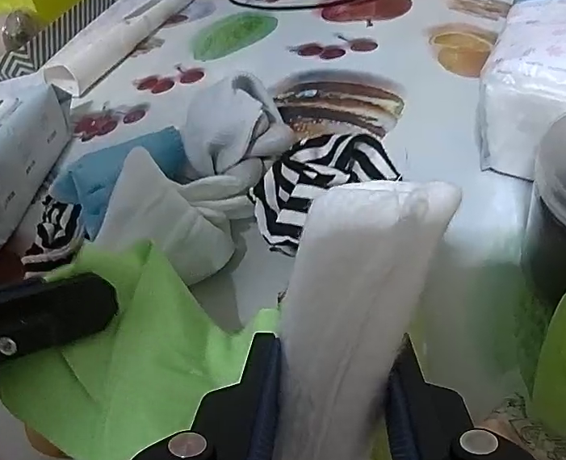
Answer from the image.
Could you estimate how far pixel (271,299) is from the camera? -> 219 mm
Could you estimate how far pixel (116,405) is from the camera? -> 138 mm
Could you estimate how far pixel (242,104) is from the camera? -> 246 mm
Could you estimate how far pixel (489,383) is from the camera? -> 167 mm
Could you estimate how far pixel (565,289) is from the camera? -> 163 mm
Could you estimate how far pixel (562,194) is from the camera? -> 145 mm
